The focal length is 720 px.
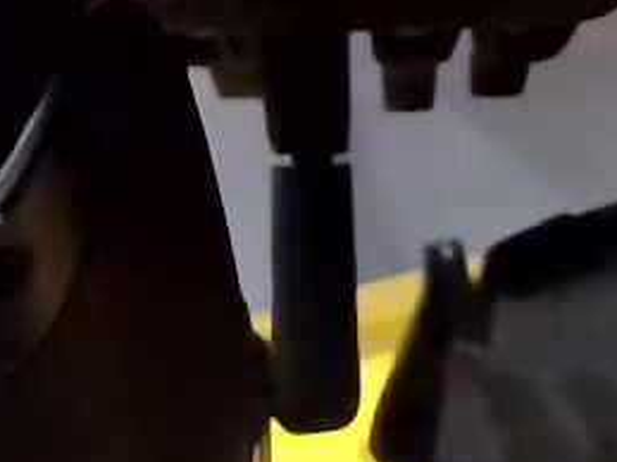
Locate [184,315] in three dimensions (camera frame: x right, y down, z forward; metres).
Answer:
(-0.012, 0.008, 0.073)

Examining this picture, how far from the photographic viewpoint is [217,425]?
8.2 cm

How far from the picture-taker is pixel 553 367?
255 millimetres

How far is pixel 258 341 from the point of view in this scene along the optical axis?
0.094 metres

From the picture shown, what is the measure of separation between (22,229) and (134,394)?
0.021 m

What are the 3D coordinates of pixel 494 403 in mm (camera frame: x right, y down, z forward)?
(59, 54, 241)

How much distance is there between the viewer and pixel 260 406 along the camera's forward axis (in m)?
0.096

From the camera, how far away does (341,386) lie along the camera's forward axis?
11.5cm

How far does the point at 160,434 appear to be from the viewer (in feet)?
0.236

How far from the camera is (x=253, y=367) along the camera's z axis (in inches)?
3.64

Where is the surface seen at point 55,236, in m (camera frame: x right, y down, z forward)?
(-0.019, 0.000, 0.056)

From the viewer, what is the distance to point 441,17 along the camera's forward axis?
0.072 meters

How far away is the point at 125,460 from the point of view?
68 millimetres
